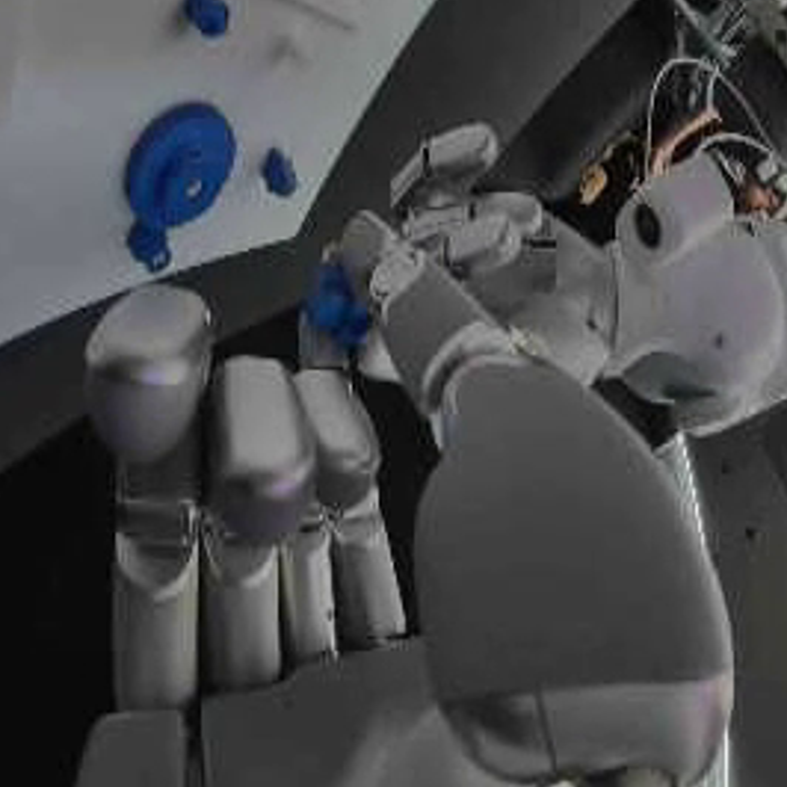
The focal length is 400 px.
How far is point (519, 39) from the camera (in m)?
0.31
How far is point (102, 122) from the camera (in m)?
0.12
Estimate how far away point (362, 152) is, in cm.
30.9
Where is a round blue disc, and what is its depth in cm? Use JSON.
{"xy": [178, 164], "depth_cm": 15.3}
